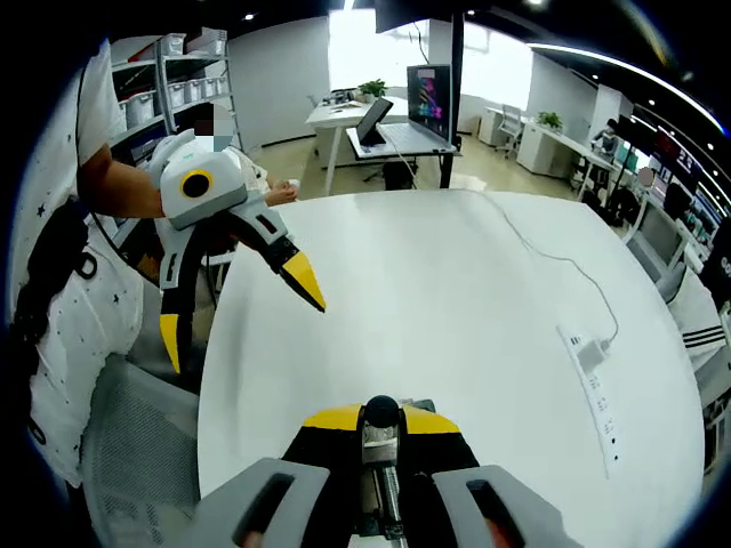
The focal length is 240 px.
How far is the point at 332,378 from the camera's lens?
285mm

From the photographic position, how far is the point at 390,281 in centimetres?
38.8

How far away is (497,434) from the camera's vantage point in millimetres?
232

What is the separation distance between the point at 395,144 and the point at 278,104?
3933 millimetres

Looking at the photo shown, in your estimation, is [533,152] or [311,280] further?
[533,152]

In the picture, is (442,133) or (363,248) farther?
(442,133)

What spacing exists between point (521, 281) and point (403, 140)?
48.9cm

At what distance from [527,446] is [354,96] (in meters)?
3.192

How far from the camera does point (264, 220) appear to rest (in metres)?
0.186

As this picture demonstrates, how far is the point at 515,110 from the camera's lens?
8.252 ft

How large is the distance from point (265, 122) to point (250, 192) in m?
4.394

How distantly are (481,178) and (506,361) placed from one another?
2726mm

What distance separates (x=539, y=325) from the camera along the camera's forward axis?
0.330 metres

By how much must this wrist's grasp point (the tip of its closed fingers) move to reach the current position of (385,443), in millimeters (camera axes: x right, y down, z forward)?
(4, 83, 71)

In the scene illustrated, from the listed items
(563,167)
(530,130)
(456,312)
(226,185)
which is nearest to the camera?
(226,185)

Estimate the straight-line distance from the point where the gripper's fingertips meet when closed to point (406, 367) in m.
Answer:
0.178

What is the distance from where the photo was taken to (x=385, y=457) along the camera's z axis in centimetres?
18.9

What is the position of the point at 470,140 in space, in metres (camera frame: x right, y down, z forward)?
(1.691, -2.703, 3.555)

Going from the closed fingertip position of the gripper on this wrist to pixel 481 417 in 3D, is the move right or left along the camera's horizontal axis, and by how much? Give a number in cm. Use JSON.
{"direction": "right", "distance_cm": 12.5}

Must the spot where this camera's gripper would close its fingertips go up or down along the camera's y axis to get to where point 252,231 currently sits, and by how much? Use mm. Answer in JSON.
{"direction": "up", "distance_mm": 112}

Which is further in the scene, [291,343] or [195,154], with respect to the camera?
[291,343]

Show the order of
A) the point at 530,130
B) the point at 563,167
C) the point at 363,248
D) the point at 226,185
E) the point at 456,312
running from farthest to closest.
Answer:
the point at 563,167
the point at 530,130
the point at 363,248
the point at 456,312
the point at 226,185

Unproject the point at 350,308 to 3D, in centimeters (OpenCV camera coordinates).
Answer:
(-3.9, 2.7, 35.3)

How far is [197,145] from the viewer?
0.126 m

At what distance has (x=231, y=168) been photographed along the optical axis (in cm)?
14.7

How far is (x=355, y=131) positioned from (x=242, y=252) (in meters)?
0.554

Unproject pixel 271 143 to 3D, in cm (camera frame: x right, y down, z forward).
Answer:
(-186.2, -260.3, 342.6)
